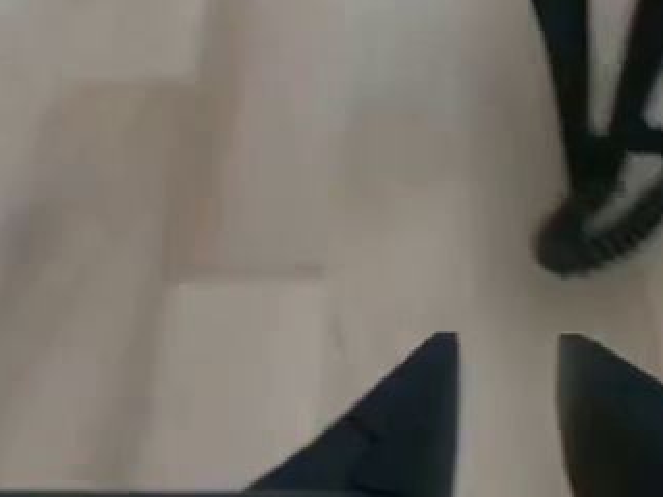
Q1. i need the depth for the surface at (653, 369)
[a] 13.2 in [b] 1.6 in [c] 6.6 in [d] 3.3 in
A1. [c]

Q2. the camera and the surface at (125, 28) less than 5 in apart?
[a] No [b] Yes
A2. [a]

Q3. Give the depth of the surface at (264, 391) relative to the camera.
[a] 7.1 in [b] 15.0 in
A3. [a]

Q4. Who is nearer to the camera, the surface at (393, 144) or the surface at (576, 167)?
[a] the surface at (393, 144) [b] the surface at (576, 167)
A4. [b]

Q5. Compared with the surface at (17, 82), is the surface at (429, 456) closer to the camera?
[a] No [b] Yes
A5. [b]

